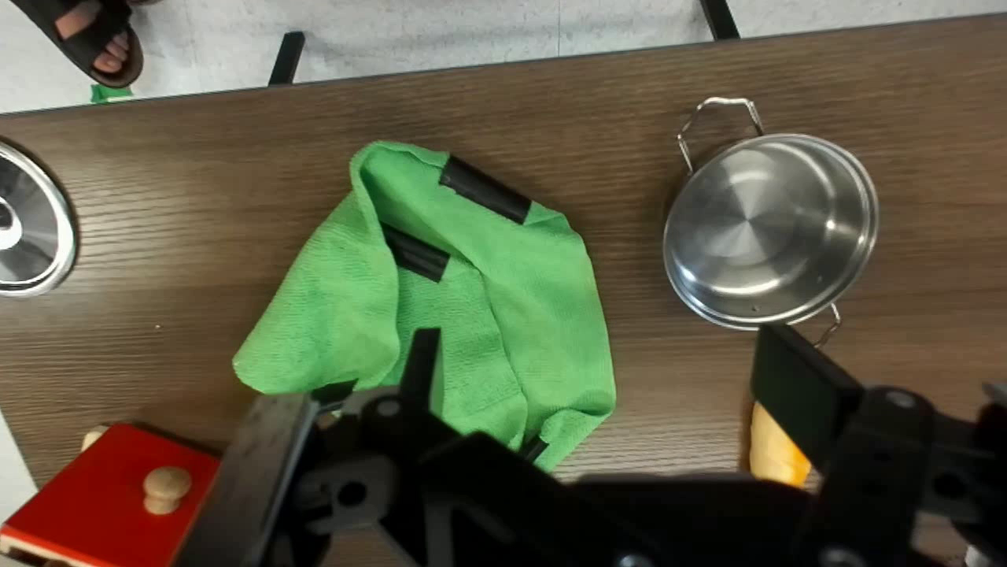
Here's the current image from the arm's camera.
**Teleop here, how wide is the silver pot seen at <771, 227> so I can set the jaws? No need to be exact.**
10 centimeters

